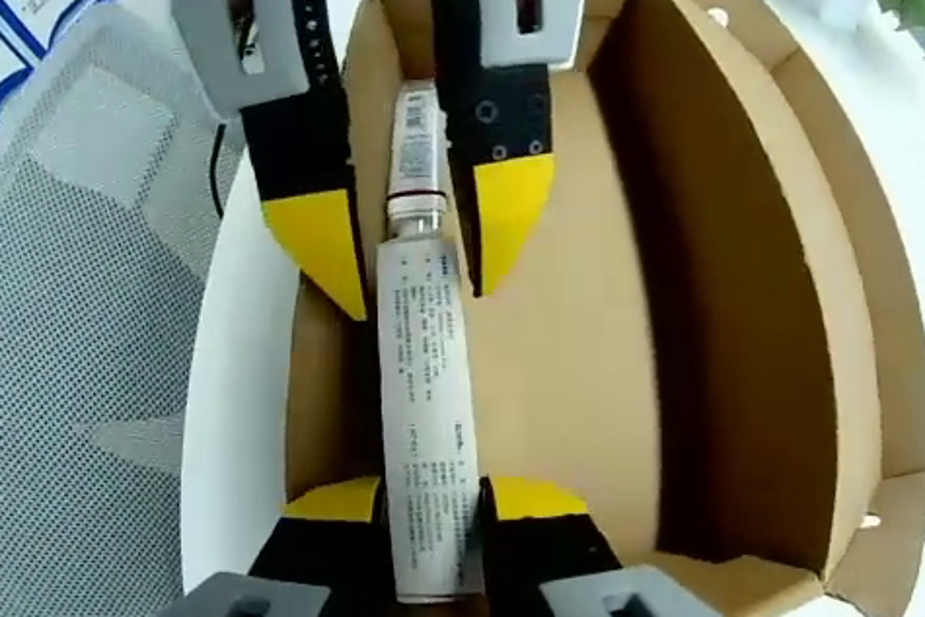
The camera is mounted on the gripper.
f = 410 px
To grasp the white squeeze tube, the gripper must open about 24mm.
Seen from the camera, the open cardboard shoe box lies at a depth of 133mm.
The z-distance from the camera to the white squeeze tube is 107mm.
